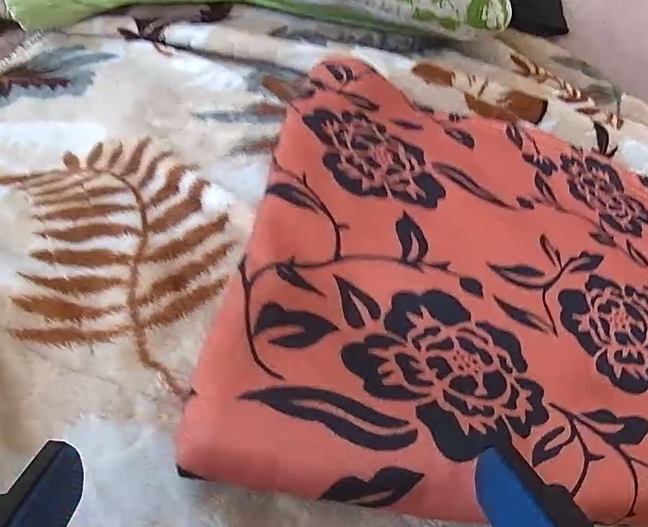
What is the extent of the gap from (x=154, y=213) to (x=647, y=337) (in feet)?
0.823

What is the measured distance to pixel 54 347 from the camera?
15.5 cm

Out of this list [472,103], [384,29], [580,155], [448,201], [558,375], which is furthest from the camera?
[384,29]

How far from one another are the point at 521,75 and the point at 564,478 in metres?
0.455

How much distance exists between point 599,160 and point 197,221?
0.938 ft

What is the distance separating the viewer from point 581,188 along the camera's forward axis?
10.91 inches

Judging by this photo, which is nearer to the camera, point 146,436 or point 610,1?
point 146,436

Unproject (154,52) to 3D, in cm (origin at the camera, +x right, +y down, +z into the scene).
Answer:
(-13.9, -18.5, 35.2)

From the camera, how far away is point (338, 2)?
0.383 metres

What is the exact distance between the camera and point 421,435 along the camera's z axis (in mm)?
132

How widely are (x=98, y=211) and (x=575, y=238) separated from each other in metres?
0.255

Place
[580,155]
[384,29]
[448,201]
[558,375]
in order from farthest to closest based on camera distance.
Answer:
[384,29], [580,155], [448,201], [558,375]

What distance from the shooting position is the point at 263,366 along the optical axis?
13.8cm

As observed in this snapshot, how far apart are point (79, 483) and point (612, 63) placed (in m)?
0.631

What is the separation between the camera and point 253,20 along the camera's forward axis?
0.408 meters

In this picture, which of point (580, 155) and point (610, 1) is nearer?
point (580, 155)

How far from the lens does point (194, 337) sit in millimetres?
173

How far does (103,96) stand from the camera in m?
0.304

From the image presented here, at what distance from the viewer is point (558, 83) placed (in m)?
0.460

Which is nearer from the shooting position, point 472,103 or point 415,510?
point 415,510

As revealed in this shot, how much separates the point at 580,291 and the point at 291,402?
0.154 metres

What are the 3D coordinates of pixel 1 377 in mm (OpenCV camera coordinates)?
(-117, 39, 136)

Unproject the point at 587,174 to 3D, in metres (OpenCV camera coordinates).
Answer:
(0.188, -0.067, 0.289)
